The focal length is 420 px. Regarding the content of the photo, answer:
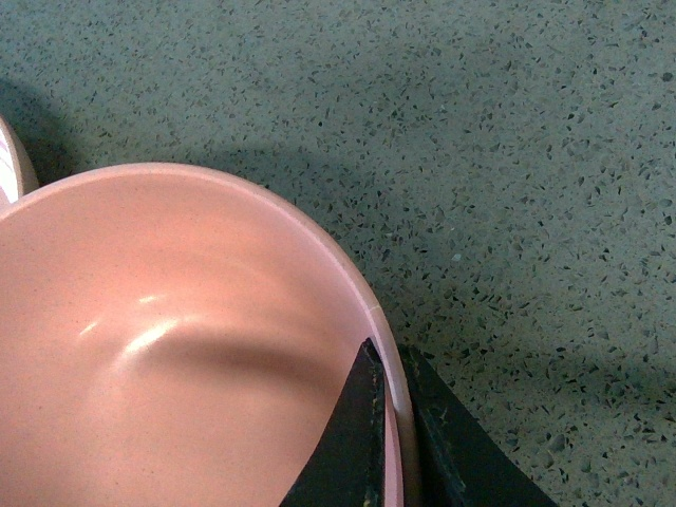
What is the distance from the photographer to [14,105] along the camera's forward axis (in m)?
0.21

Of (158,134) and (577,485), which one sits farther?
(158,134)

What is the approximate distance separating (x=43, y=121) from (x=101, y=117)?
35 mm

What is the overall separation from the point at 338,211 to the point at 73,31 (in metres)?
0.18

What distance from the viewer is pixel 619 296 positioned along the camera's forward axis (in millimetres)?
122

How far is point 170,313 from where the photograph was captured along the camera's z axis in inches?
5.48

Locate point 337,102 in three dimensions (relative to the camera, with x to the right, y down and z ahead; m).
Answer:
(0.000, -0.060, 0.163)

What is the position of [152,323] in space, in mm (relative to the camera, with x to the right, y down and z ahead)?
(-62, 22, 140)

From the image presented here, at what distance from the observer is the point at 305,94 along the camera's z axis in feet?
0.55

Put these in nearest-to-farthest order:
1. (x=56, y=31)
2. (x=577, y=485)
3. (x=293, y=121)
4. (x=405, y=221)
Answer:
(x=577, y=485), (x=405, y=221), (x=293, y=121), (x=56, y=31)

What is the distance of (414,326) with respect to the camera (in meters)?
0.14

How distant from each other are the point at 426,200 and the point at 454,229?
1.4 centimetres

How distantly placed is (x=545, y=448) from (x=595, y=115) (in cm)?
10.6

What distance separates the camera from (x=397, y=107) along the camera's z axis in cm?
15.6

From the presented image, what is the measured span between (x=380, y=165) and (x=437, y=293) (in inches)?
1.99

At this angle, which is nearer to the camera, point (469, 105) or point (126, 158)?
point (469, 105)

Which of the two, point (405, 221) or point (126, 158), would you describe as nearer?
point (405, 221)

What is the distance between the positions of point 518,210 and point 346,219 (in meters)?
0.06

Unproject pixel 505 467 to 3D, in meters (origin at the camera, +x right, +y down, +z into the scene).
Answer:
(0.025, 0.031, 0.062)

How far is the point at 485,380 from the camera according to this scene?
126 millimetres

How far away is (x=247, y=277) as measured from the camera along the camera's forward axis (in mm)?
128

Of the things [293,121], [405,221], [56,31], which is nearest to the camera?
[405,221]

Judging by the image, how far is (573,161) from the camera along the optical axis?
136mm
